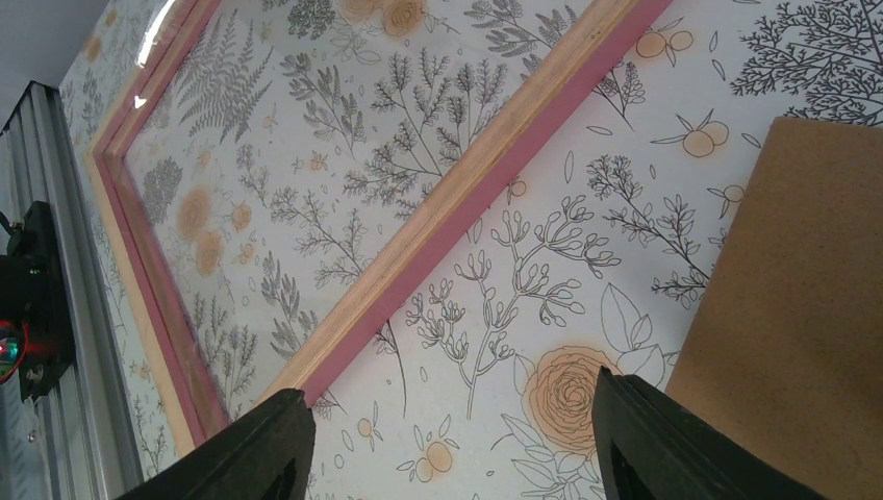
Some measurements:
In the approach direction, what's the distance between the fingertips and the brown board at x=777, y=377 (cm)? 3.5 centimetres
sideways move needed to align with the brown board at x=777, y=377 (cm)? right: 9.8 centimetres
